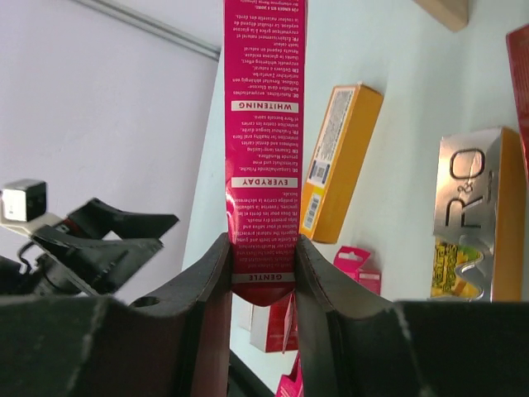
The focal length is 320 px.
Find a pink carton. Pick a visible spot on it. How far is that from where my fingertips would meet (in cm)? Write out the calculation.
Where the fingertips would meet: at (265, 237), depth ~ 14.9 cm
Pink carton: at (351, 260), depth ~ 34.2 cm
Forward = object depth - fingertip depth = 34.2 - 14.9 = 19.3 cm
Right of the fingertips ~ 9.0 cm
Down from the fingertips ~ 4.6 cm
Straight-line distance = sqrt(forward**2 + right**2 + down**2) = sqrt(19.3**2 + 9.0**2 + 4.6**2) = 21.8 cm
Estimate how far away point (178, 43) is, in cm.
88.1
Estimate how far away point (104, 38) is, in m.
0.795
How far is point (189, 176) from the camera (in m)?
0.929
